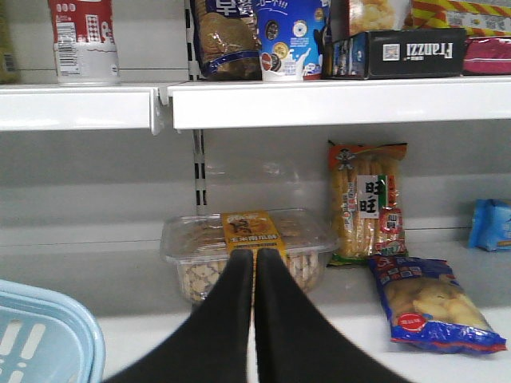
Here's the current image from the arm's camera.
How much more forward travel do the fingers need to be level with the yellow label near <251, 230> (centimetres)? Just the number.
37.7
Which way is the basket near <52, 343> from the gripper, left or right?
left
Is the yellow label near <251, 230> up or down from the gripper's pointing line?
down
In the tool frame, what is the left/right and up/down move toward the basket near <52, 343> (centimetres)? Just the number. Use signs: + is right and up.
(-15.0, -15.0)
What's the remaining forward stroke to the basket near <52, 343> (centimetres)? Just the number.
13.0
